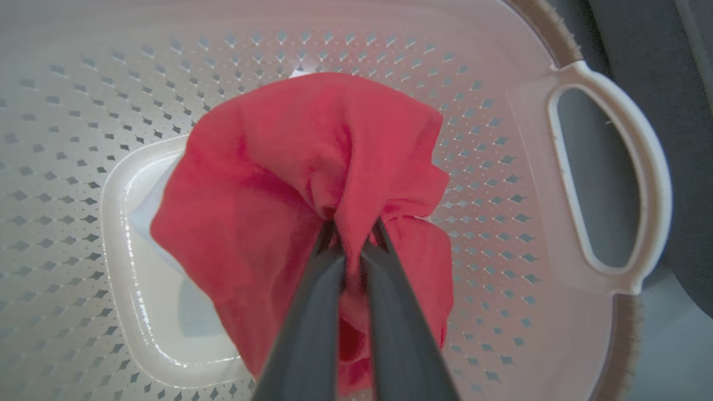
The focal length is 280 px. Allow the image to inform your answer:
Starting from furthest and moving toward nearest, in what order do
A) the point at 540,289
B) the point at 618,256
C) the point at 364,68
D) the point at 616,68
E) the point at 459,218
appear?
the point at 618,256, the point at 616,68, the point at 459,218, the point at 364,68, the point at 540,289

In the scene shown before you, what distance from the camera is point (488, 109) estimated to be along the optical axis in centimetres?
15.3

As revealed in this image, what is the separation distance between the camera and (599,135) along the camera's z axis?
0.32 metres

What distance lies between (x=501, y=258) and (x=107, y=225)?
264 mm

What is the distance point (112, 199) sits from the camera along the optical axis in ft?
0.64

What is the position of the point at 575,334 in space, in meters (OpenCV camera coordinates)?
(0.106, 0.065, 0.134)

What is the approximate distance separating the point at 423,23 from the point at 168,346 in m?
0.26

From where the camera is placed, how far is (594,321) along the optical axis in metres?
0.13

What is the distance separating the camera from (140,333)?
0.636 ft

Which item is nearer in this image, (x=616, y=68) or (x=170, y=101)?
(x=170, y=101)

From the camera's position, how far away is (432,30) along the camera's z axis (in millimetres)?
141

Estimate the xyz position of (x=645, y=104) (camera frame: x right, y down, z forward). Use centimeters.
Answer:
(28.9, -9.6, 26.2)

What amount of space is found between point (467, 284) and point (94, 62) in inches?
9.34

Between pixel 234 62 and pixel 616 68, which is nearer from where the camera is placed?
pixel 234 62

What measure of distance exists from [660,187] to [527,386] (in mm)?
109

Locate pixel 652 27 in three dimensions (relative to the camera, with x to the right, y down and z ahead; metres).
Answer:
(0.272, -0.158, 0.233)

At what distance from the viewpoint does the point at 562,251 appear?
139 mm

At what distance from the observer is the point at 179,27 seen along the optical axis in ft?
0.38

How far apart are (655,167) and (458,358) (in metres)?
0.14

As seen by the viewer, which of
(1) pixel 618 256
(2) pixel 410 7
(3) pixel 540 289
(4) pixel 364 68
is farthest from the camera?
(1) pixel 618 256

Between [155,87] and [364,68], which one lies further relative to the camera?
[364,68]

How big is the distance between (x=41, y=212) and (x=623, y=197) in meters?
0.52

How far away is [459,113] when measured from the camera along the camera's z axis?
0.17 meters
